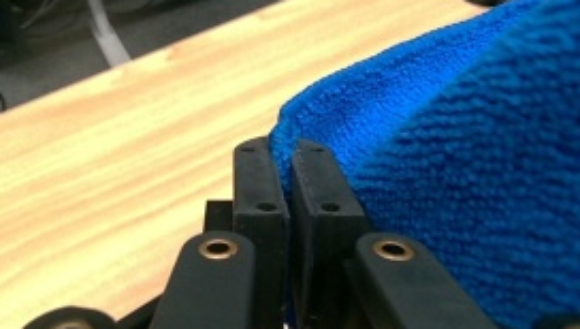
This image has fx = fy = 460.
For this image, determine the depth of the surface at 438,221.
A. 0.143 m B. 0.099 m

B

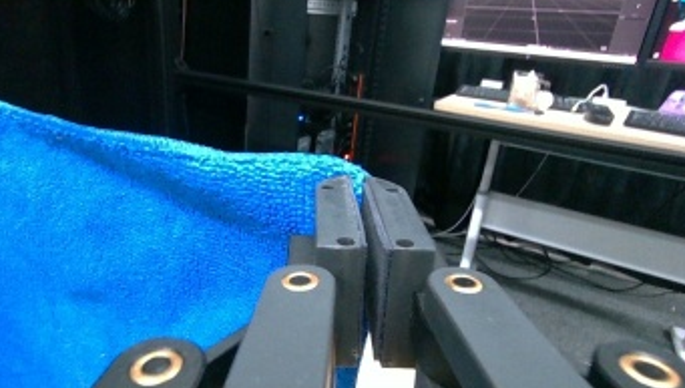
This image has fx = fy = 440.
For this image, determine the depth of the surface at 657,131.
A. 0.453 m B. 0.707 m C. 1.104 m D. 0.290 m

C

